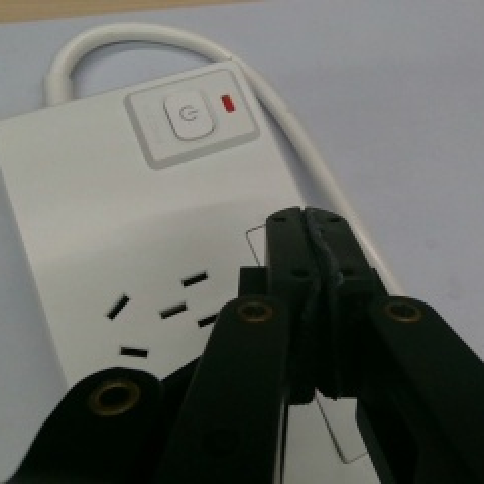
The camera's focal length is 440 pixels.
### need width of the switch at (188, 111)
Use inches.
about 0.5 inches

